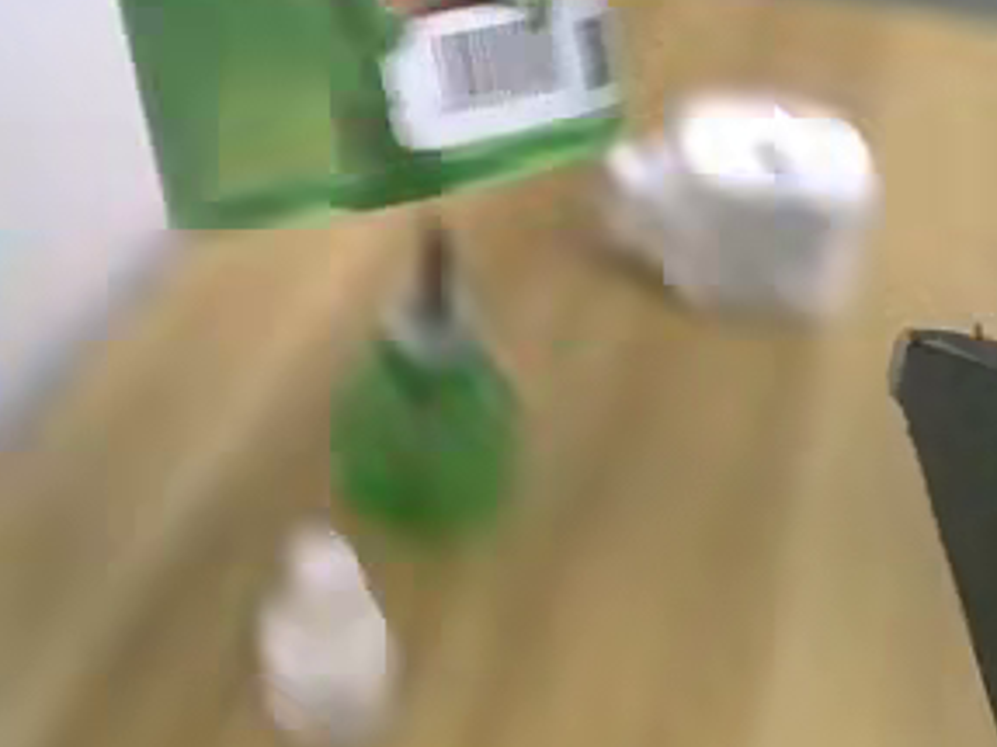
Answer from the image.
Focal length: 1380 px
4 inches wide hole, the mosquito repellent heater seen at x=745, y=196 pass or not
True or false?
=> true
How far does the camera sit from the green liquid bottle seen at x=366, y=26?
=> It's 4.0 inches away.
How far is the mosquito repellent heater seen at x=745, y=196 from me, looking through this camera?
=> The depth is 14.8 inches.
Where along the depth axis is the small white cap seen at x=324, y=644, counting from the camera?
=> It's about 11.2 inches away.
